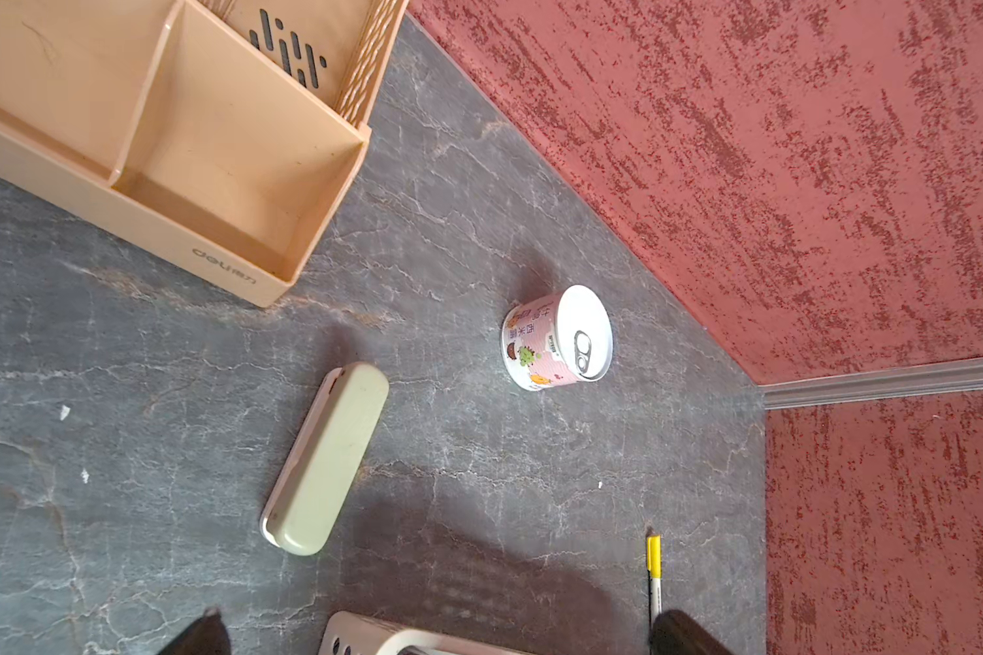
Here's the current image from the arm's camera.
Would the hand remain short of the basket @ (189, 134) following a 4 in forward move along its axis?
Yes

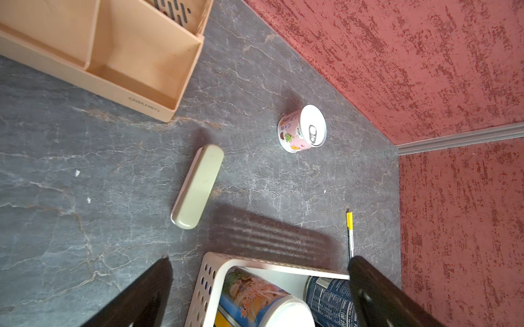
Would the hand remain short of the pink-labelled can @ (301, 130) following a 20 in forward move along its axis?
No

